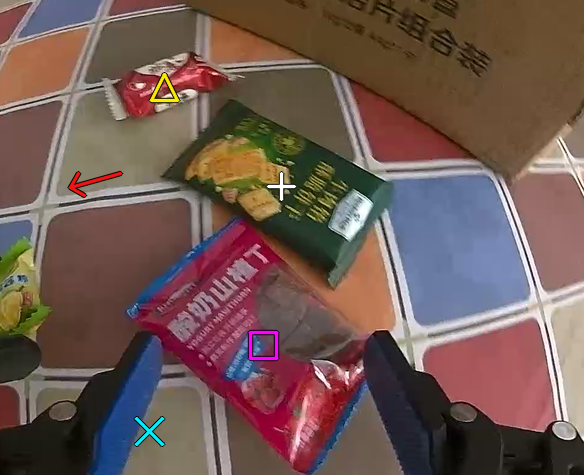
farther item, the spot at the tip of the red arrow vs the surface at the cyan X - the spot at the tip of the red arrow
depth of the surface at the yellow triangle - 0.159 meters
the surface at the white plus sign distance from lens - 0.147 meters
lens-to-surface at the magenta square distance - 0.116 meters
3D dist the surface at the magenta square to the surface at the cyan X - 0.053 meters
